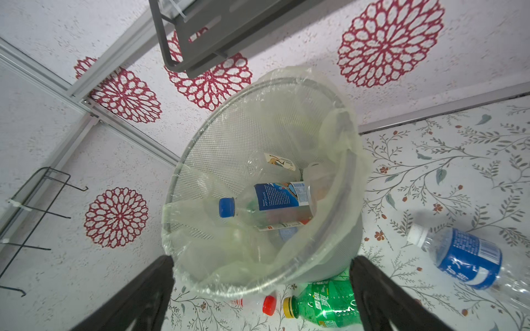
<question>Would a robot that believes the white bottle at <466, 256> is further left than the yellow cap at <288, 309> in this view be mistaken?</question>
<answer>yes</answer>
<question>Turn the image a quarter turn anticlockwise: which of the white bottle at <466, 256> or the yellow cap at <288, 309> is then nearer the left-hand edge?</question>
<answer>the white bottle</answer>
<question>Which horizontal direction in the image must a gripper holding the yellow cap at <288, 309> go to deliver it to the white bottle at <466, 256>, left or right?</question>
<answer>right</answer>
